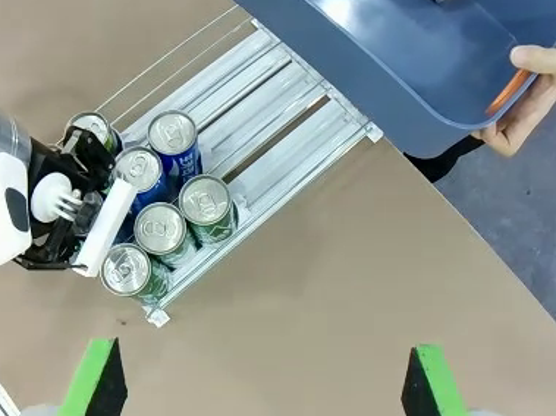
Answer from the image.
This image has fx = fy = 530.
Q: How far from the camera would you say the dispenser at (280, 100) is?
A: 68.8 centimeters
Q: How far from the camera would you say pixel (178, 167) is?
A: 55.1 centimeters
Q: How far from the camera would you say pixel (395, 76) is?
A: 38.7 centimeters
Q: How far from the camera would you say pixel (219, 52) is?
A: 70.9 centimeters
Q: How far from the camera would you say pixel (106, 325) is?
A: 61.9 centimeters
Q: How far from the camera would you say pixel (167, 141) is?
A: 52.8 centimeters
